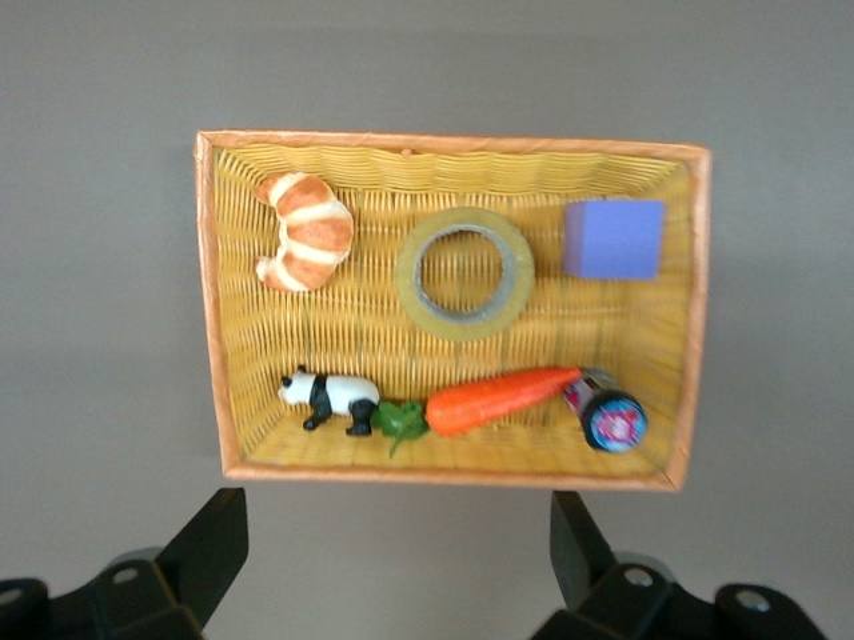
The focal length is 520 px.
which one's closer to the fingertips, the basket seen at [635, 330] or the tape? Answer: The tape.
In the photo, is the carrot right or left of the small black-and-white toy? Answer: Right.
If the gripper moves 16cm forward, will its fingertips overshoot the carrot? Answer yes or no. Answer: No.
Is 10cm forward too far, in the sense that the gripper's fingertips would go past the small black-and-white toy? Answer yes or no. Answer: No.
